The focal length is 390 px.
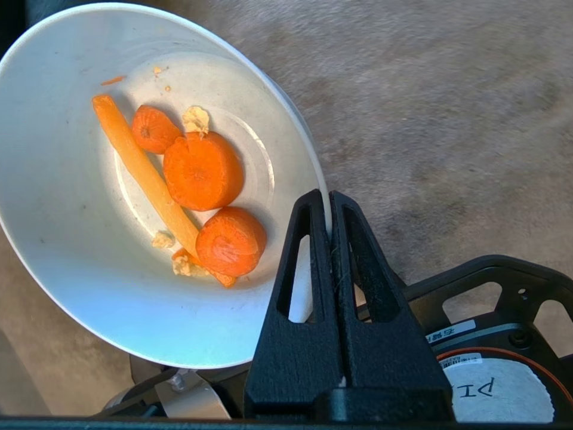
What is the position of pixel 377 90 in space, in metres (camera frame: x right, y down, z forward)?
(0.161, -0.219, 0.676)

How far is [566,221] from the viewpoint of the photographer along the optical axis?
2.202 ft

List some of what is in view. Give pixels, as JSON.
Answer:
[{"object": "dish", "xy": [61, 251]}]

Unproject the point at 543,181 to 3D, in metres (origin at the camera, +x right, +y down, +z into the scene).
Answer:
(0.453, -0.059, 0.661)

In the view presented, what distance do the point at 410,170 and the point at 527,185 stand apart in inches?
8.05

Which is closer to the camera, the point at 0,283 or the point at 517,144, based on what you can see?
the point at 517,144

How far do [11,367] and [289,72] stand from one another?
110.5 centimetres

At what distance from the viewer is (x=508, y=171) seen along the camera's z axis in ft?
2.193

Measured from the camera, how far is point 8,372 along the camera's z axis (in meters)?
1.091

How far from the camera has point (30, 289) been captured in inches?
38.32

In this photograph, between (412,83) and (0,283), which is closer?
(412,83)

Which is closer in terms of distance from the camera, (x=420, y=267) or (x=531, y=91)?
(x=531, y=91)

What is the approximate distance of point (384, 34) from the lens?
0.648 meters

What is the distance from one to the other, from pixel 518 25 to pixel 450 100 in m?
0.149

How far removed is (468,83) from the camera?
64.2cm

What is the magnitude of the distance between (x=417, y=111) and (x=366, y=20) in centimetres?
17.8

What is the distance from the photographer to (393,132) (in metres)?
0.691

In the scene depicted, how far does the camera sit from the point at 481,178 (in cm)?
68.1
